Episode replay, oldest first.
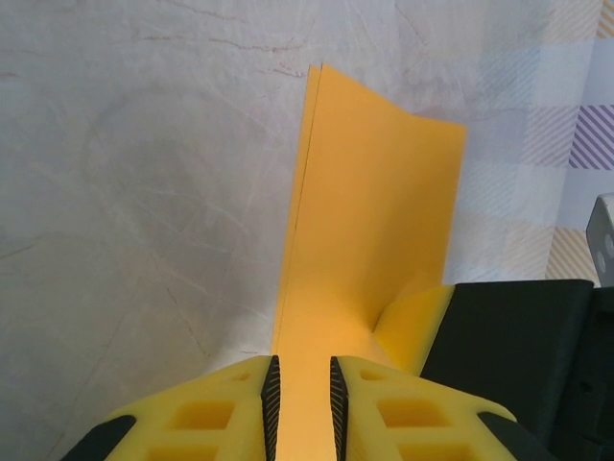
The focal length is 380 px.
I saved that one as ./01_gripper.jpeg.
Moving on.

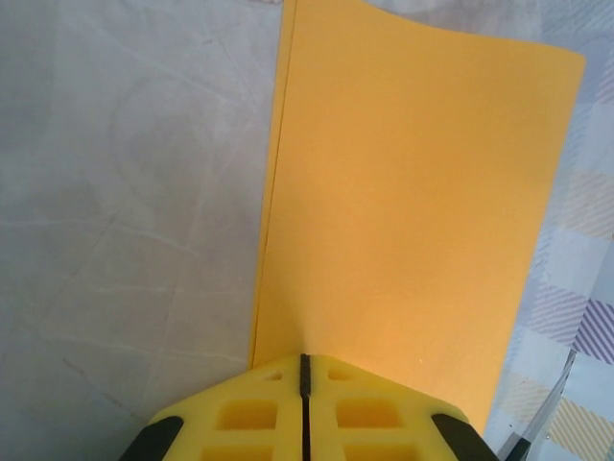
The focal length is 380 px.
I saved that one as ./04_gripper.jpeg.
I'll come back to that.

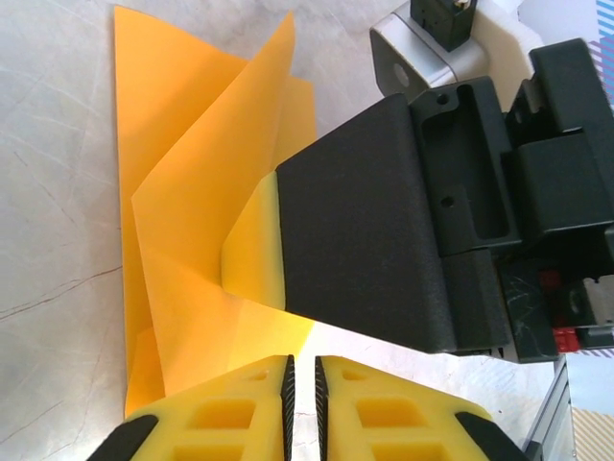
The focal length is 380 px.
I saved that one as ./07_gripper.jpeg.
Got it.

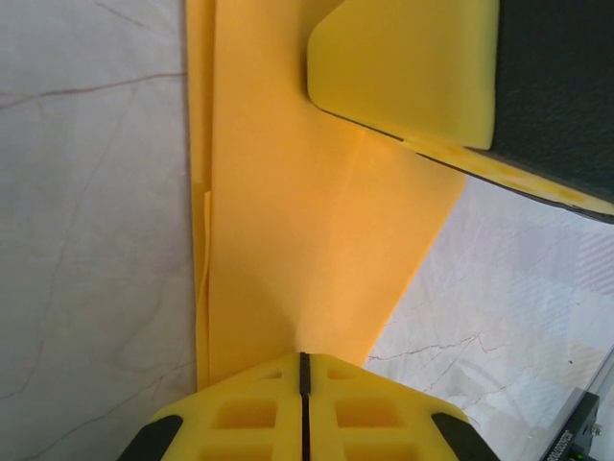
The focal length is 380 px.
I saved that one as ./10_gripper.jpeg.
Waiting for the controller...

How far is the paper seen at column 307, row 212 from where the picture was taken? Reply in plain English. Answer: Maybe 8.8 cm.
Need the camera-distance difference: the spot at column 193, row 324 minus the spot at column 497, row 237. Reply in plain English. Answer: -8.8 cm.
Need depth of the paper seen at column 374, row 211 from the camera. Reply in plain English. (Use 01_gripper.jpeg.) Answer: Roughly 14.2 cm from the viewpoint.
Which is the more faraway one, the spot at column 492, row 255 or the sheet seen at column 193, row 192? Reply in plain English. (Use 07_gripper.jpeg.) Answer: The farther one is the sheet seen at column 193, row 192.
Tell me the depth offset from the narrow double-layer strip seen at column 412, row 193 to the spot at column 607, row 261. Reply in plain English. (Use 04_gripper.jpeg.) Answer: It's 40.7 cm farther away.
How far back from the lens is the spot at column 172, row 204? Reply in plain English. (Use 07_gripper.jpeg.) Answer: That's 12.4 cm.
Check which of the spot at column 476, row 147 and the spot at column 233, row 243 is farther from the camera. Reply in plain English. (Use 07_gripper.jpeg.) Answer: It's the spot at column 233, row 243.
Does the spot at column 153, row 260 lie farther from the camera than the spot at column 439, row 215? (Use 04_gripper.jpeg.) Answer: No
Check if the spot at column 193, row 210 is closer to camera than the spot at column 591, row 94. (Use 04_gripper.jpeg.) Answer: Yes
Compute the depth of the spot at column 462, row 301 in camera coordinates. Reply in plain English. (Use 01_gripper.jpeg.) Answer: 12.1 cm or so.
